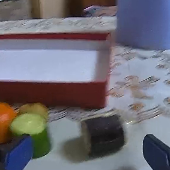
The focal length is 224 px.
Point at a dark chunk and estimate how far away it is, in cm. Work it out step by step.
Position in the image: (103, 134)
Endpoints: (84, 140), (124, 128)
Span in the image = √((124 − 84)² + (140 − 128)²) = 42 px
Actual span ≈ 3.5 cm
Depth = focal length × actual span ÷ span in the image = 224 × 3.5 ÷ 42 = 18.7 cm
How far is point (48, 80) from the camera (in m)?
0.318
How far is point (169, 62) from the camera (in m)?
0.369
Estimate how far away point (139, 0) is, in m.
0.412
